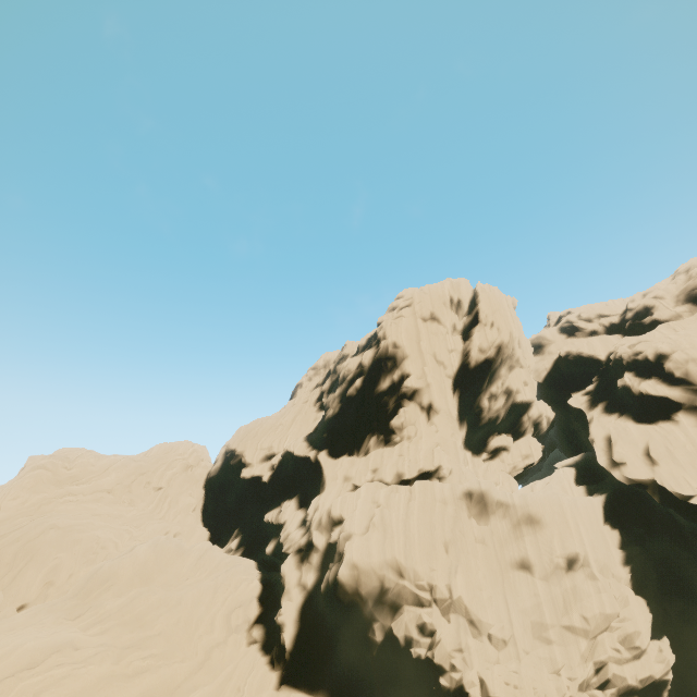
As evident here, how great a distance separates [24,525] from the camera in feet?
103

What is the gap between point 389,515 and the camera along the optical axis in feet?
74.2

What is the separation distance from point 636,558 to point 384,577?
15790mm

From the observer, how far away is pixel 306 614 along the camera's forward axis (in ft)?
77.7

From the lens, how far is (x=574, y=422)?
1623 inches

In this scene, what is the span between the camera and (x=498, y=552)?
22391 mm

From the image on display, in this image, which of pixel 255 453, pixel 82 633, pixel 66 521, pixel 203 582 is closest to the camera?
pixel 82 633

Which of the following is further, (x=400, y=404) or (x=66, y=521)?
(x=66, y=521)

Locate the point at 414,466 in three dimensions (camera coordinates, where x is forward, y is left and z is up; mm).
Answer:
(26094, -4933, -8847)

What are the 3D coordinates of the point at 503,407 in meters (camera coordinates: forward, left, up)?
(36.69, -16.34, -6.25)

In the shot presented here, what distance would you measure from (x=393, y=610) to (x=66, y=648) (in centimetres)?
1932

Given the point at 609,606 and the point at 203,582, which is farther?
the point at 203,582

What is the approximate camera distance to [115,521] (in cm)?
3738

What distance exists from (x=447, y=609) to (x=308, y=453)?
18.0 meters

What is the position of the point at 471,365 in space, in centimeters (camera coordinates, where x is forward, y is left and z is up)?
(3309, -1163, -160)

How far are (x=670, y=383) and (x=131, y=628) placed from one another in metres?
43.9

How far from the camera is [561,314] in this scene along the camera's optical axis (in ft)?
204

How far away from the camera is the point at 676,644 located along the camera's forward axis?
62.6 feet

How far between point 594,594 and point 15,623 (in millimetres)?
35921

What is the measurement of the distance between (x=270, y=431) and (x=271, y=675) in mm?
24992

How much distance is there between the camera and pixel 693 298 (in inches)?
1411

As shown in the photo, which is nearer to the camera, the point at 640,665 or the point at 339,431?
the point at 640,665

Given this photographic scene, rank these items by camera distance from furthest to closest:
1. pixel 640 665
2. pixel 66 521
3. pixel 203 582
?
pixel 66 521 > pixel 203 582 > pixel 640 665
